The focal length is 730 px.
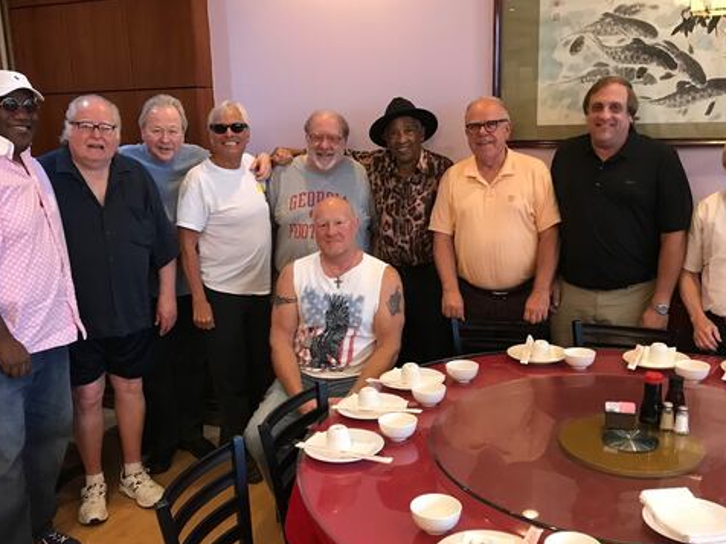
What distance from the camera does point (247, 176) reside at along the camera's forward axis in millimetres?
3167

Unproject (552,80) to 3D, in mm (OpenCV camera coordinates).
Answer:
(837, -846, 3223)

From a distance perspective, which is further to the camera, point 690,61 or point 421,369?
point 690,61

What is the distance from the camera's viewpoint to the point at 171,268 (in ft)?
9.80

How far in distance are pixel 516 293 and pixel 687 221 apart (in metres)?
0.70

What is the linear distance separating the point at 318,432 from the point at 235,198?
1.52 meters

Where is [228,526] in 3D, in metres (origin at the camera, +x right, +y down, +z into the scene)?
(-0.54, 1.02, 2.89)

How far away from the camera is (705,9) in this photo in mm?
2919

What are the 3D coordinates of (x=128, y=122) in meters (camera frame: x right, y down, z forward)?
(-1.26, -0.81, 3.96)

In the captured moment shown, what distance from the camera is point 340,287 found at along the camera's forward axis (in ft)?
8.43

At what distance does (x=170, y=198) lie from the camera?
3.21m

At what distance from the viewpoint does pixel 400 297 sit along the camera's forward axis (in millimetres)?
2615

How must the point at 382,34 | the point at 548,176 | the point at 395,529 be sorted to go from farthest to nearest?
the point at 382,34, the point at 548,176, the point at 395,529

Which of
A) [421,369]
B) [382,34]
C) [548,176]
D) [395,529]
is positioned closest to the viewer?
[395,529]

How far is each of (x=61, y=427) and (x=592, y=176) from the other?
7.12 feet

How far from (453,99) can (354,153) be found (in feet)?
1.75

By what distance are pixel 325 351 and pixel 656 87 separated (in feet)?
5.85

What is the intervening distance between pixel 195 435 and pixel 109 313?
1.07 meters

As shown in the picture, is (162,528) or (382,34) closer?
(162,528)

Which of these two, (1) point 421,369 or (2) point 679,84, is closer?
(1) point 421,369

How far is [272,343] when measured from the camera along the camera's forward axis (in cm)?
262

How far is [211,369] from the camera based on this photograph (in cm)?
323

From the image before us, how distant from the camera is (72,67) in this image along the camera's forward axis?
406cm
